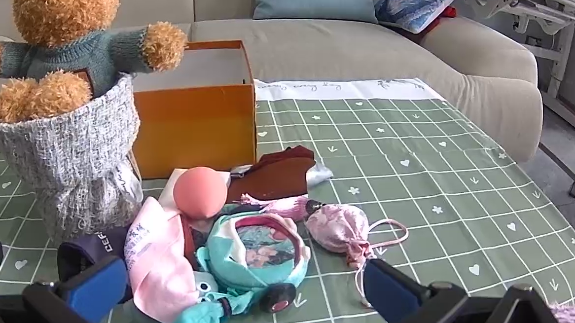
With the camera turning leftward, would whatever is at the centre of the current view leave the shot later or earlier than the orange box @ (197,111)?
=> earlier
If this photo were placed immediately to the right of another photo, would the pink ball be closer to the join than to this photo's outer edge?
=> yes
